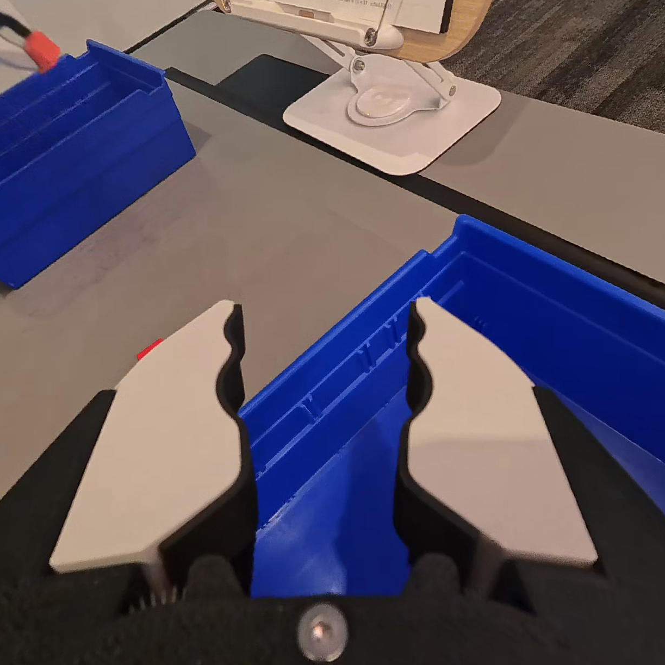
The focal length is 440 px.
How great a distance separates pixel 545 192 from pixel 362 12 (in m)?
0.215

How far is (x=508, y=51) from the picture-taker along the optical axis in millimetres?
1781

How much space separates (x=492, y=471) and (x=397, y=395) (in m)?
0.242

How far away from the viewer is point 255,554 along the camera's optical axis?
28.1 centimetres

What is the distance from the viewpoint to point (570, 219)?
371 millimetres

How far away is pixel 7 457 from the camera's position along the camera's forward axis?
1.216 feet

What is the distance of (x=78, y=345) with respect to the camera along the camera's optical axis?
0.422 meters

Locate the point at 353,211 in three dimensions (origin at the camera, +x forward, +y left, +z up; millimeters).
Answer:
(435, -20, 122)

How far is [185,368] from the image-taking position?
0.323 ft

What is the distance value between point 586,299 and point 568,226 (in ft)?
0.563

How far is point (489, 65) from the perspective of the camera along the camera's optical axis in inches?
69.32

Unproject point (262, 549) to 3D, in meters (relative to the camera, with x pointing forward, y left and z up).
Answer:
(0.282, 0.045, -0.138)

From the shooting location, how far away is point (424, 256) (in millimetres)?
254

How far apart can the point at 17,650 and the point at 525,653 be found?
5.9cm

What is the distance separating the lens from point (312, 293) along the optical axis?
0.392m

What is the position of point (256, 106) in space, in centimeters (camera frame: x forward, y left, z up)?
(58.3, 10.2, 30.5)
